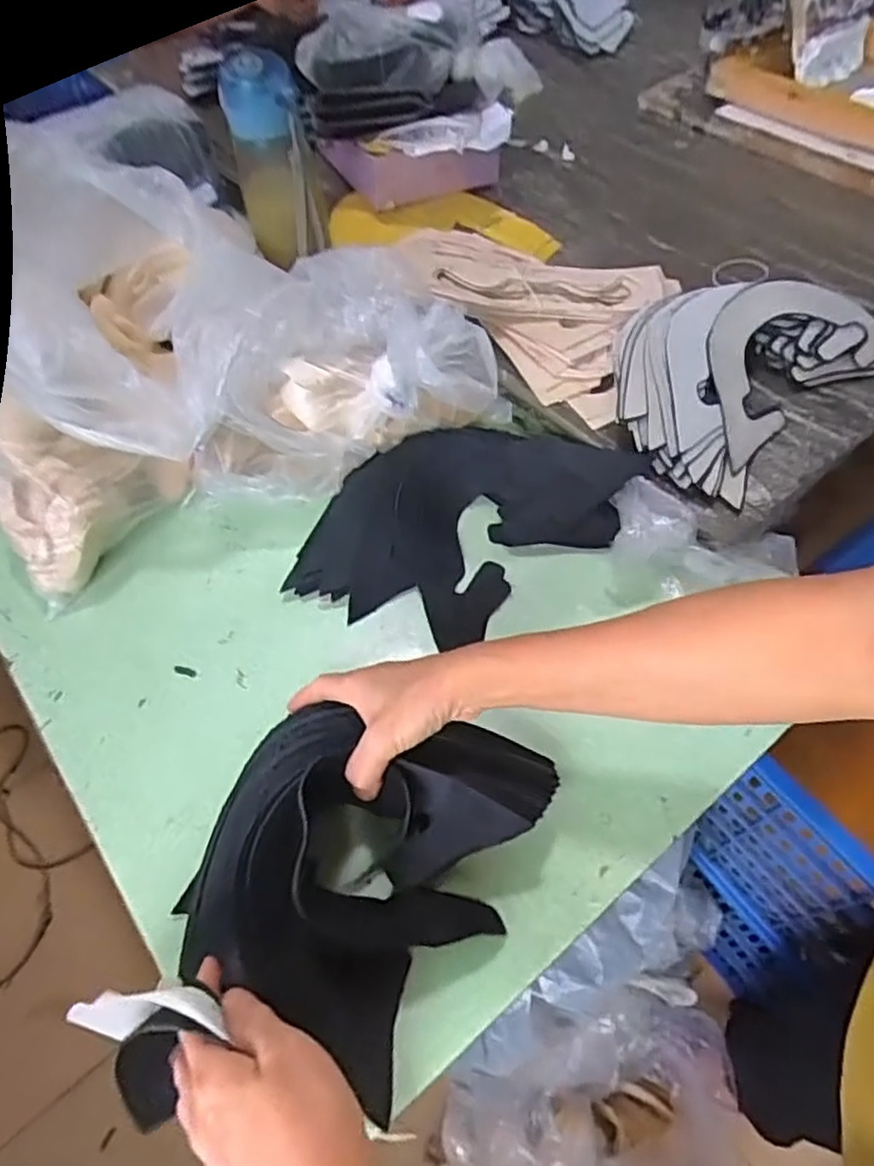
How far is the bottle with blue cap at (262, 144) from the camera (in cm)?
62.9
